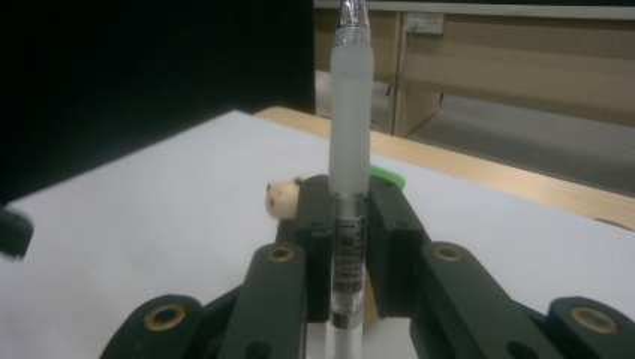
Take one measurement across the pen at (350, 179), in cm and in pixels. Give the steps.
True size ~ 1.0 cm
Edge pixels: (329, 179), (367, 179)
Size in pixels = 367 - 329 = 38 px
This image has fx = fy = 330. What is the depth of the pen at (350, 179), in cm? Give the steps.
Depth = focal length * true size / size in pixels = 330 * 1.0 / 38 = 8.7 cm
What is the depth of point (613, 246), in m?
0.280
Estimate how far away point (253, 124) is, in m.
0.533
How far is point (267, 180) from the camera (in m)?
0.394
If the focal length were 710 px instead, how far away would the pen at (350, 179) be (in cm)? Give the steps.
Depth = focal length * true size / size in pixels = 710 * 1.0 / 38 = 18.7 cm
